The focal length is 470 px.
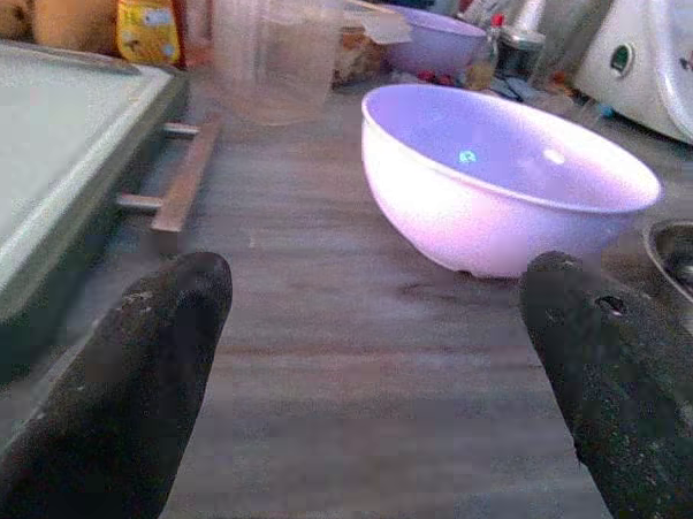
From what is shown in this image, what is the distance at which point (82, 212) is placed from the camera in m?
0.175

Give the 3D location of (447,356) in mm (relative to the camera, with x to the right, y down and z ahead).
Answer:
(38, 36, 175)

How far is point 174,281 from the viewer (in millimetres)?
77

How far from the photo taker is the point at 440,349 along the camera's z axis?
17.8 cm

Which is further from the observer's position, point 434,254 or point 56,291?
point 434,254

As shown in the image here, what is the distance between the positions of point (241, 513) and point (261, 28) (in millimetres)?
275

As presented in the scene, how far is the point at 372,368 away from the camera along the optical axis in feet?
0.535

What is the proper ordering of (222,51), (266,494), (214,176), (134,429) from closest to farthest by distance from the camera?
(134,429), (266,494), (214,176), (222,51)

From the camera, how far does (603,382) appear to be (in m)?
0.069

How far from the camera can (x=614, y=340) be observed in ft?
0.222

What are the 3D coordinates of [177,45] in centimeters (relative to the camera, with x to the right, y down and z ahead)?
(-13.1, -16.6, 35.8)

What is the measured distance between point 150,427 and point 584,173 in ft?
0.804

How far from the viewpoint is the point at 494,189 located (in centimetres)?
16.1

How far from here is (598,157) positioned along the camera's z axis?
0.799 feet

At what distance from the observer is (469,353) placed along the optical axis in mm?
179

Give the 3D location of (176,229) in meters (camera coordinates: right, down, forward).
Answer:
(-0.067, -0.012, 0.185)

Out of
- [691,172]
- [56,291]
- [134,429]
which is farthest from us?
[691,172]

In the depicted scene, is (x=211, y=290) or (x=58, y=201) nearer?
(x=211, y=290)

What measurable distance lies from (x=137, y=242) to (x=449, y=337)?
0.133 m

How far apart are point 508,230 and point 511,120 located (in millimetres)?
121

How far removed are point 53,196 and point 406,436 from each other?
0.513 ft

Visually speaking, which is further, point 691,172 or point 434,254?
point 691,172

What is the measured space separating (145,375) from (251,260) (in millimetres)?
138
